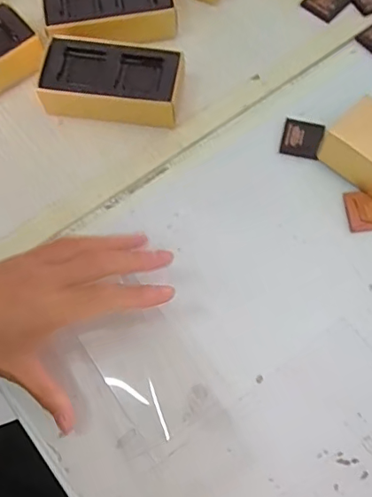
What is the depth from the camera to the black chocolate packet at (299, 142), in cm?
41.7
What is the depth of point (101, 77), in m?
0.404
